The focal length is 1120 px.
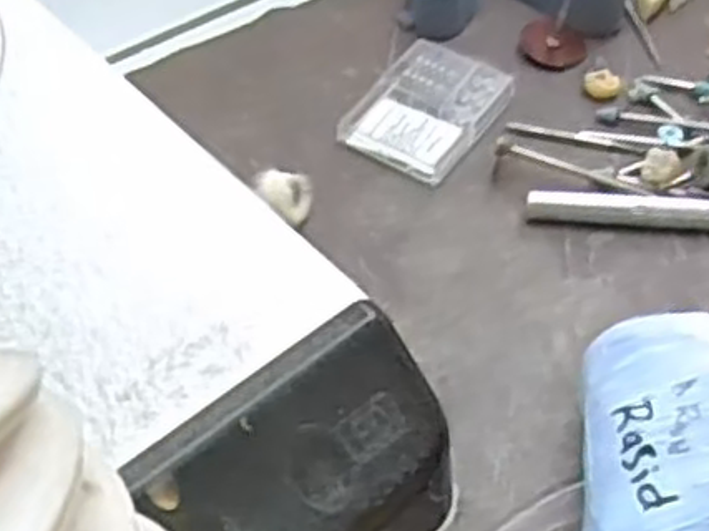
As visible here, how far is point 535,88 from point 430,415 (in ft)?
0.518

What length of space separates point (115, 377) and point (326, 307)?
0.123 feet

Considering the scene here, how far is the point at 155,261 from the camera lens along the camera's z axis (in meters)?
0.205

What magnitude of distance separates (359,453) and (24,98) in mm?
106

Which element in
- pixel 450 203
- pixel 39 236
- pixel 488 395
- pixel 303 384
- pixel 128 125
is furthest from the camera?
pixel 450 203

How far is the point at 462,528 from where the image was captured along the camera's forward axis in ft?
0.799

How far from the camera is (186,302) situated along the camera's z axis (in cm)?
19.8

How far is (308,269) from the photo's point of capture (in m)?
0.204

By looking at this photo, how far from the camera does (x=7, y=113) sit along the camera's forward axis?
0.760 ft

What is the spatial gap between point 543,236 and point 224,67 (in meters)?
0.114

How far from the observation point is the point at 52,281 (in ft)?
0.665

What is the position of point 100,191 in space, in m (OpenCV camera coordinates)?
(-0.049, -0.014, 0.217)

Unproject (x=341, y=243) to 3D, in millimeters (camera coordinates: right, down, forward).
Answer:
(-3, -6, 296)

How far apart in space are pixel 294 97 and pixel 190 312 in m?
0.147

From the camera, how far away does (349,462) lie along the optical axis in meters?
0.191

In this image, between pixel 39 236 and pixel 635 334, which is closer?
pixel 39 236

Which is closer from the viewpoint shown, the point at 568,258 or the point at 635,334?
the point at 635,334

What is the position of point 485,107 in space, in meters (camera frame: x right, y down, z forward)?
(0.038, -0.046, 0.319)

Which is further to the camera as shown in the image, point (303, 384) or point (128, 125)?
point (128, 125)

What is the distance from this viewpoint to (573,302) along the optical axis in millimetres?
280

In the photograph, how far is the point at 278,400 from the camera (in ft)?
0.610

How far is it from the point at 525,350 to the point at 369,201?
6.2 centimetres

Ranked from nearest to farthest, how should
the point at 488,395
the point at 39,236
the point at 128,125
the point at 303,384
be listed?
the point at 303,384, the point at 39,236, the point at 128,125, the point at 488,395
